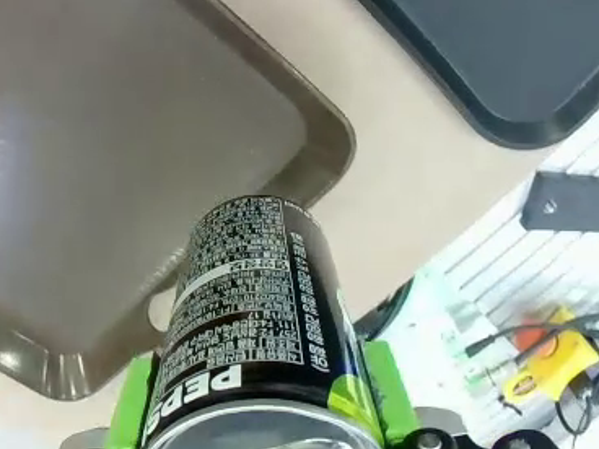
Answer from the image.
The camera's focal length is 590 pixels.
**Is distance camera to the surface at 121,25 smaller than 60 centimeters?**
Yes.

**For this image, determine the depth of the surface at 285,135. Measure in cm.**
The camera is 32.9 centimeters from the surface at 285,135.

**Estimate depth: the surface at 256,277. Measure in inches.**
I'd say 5.7 inches.

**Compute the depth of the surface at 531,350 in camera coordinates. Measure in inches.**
Roughly 25.2 inches from the viewpoint.

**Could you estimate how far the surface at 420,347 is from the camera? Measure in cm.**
It's 60.9 centimeters away.

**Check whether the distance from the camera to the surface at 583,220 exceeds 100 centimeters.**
No.

